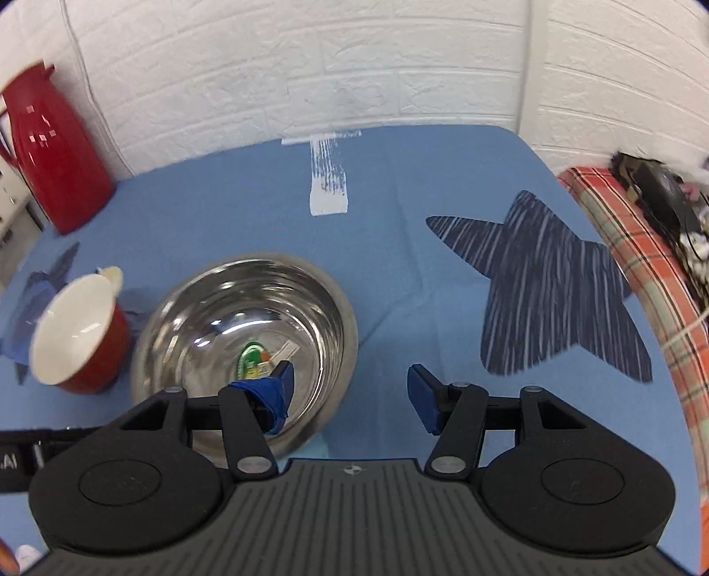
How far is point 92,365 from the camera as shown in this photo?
0.576 feet

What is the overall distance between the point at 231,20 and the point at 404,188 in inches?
13.27

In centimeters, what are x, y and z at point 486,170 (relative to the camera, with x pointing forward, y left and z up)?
(35.3, -15.7, 13.9)

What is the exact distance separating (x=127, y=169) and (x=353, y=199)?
17.56 inches

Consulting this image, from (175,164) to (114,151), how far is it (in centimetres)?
13.4

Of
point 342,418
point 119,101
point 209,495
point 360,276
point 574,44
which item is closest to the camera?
point 209,495

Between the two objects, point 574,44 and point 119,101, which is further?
point 119,101

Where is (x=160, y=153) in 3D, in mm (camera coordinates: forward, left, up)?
(458, 328, 227)

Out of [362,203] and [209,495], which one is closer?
[209,495]

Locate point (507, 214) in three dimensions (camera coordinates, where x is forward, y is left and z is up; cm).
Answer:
(29.9, -15.2, 7.3)

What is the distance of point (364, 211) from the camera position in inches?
12.58

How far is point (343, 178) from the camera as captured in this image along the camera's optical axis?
1.192 feet

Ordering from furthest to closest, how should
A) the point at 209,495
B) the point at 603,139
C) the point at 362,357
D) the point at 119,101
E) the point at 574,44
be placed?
1. the point at 603,139
2. the point at 119,101
3. the point at 574,44
4. the point at 362,357
5. the point at 209,495

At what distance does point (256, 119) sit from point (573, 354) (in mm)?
493

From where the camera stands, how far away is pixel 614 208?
0.407 m

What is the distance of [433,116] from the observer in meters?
0.445

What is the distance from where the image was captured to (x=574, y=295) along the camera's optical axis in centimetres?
22.9

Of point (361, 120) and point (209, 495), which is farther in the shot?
point (361, 120)

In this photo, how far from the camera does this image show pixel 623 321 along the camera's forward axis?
0.673 feet

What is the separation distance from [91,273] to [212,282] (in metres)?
0.259

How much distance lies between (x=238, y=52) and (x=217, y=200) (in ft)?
0.728

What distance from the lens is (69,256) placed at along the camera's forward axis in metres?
0.348

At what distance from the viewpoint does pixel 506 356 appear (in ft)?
0.675
